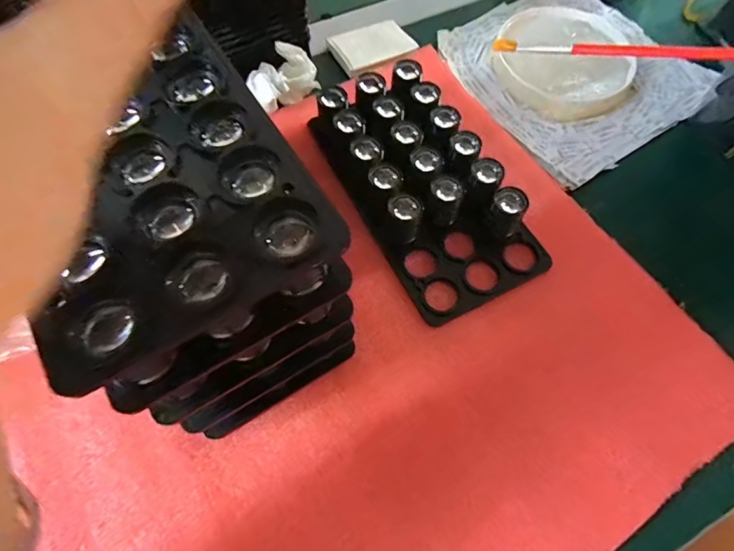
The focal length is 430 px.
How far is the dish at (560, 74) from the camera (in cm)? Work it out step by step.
Endpoints: (491, 63), (637, 63)
True span ≈ 12.9 cm
Span in pixels = 637 - 491 = 146 px
Distance from the camera = focal length × true span / span in pixels = 430 × 12.9 / 146 = 38.0 cm
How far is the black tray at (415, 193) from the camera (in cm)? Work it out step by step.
Endpoints: (362, 75), (497, 297)
True span ≈ 18.5 cm
Span in pixels = √((497 - 362)² + (297 - 75)²) = 260 px
Distance from the camera = focal length × true span / span in pixels = 430 × 18.5 / 260 = 30.6 cm
